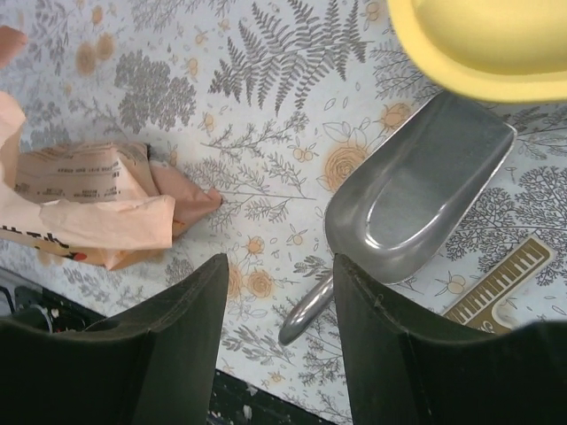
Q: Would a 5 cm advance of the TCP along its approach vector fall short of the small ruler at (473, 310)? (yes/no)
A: no
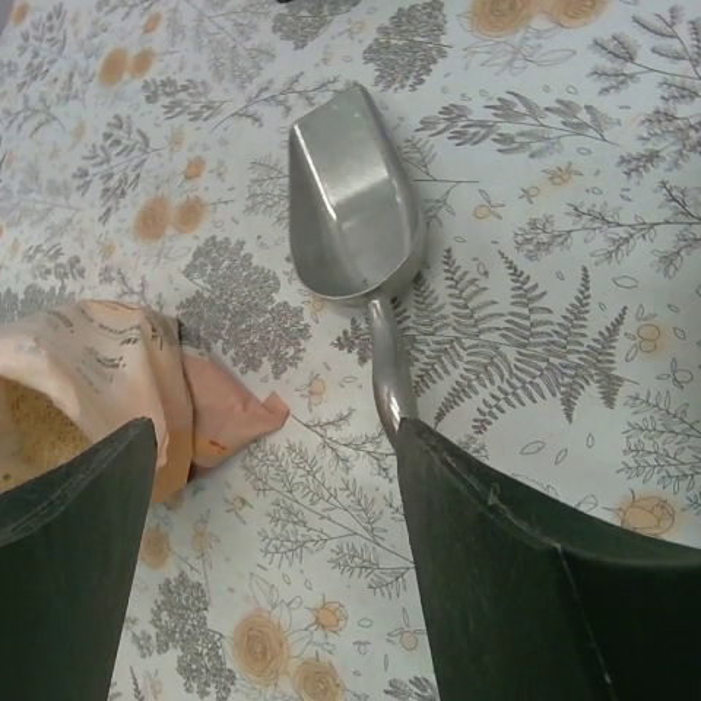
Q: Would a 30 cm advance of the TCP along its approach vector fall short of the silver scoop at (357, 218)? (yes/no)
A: no
